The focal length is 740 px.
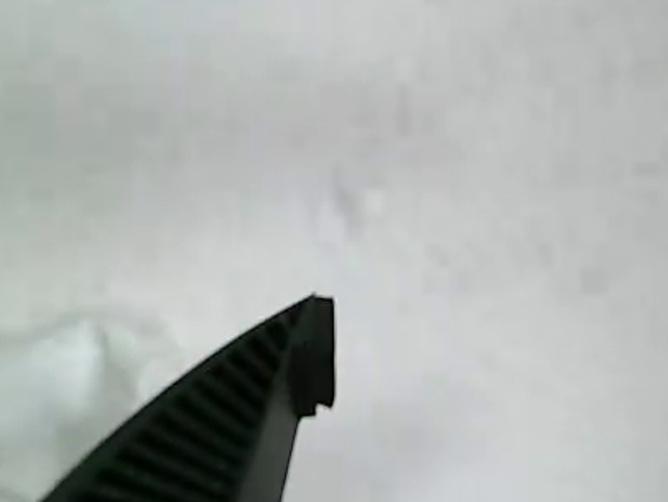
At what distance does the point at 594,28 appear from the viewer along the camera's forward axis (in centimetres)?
17.3

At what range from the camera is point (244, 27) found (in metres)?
0.178

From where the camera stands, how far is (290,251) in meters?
0.193

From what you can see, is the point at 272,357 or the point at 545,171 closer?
the point at 272,357

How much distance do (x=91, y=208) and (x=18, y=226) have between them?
20 mm

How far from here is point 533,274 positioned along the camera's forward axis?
0.191m

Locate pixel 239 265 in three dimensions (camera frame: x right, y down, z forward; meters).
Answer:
(-0.025, 0.004, 0.196)

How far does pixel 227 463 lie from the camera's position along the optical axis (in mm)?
96

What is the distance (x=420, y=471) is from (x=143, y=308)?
8.8 centimetres

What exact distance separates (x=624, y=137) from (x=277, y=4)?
3.58 inches

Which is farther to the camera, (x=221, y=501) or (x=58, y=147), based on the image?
(x=58, y=147)

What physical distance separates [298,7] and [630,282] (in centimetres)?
10.9

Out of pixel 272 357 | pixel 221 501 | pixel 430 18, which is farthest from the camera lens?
pixel 430 18

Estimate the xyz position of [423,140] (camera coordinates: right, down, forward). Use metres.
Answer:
(0.022, -0.027, 0.183)

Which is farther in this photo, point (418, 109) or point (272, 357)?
point (418, 109)

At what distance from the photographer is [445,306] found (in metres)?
0.195

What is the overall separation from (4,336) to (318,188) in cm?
9.4

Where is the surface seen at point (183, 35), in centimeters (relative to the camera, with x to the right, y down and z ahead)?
(-3.6, -5.2, 18.0)

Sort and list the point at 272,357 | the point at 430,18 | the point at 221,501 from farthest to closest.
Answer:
1. the point at 430,18
2. the point at 272,357
3. the point at 221,501

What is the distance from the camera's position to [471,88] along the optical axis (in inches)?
7.04

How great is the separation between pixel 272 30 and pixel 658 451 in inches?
6.01

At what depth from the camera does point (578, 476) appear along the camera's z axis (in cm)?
20.7

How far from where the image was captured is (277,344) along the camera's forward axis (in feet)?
0.402
